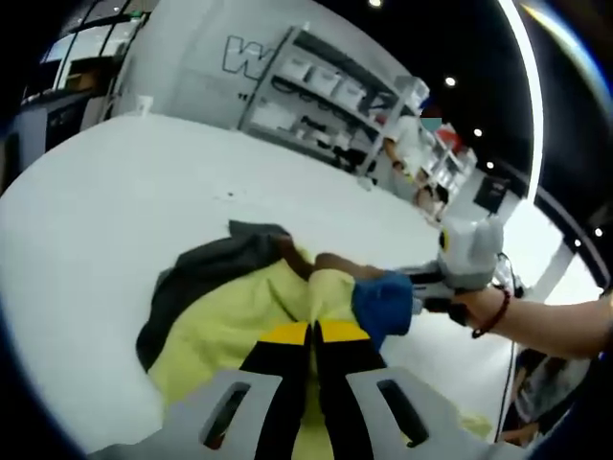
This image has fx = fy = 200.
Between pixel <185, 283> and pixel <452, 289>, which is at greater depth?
pixel <452, 289>
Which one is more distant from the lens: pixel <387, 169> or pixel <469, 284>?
pixel <387, 169>
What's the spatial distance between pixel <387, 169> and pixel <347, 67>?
about 167.5 cm
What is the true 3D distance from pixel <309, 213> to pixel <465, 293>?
about 31.5 cm
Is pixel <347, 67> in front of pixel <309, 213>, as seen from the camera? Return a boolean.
false
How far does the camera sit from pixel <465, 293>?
about 16.7 cm
